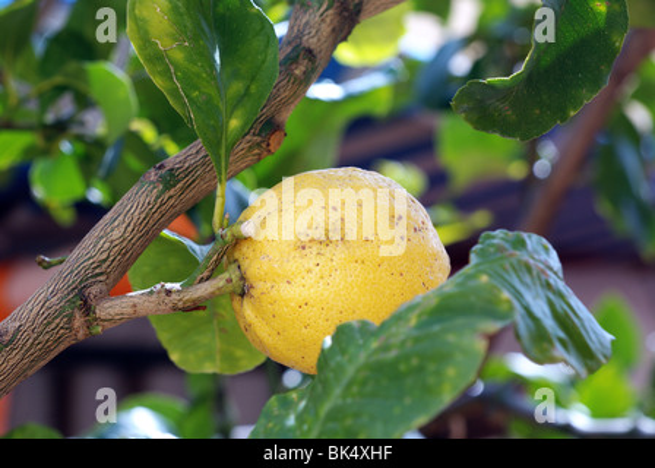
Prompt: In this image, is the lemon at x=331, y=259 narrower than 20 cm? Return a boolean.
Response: true

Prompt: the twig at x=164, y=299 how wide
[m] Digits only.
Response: 0.009

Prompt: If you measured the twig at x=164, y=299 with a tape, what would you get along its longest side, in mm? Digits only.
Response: 50

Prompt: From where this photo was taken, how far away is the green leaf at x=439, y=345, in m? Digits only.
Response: 0.292

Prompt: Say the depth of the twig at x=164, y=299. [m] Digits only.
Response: 0.338

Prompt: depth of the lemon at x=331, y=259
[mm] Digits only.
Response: 353

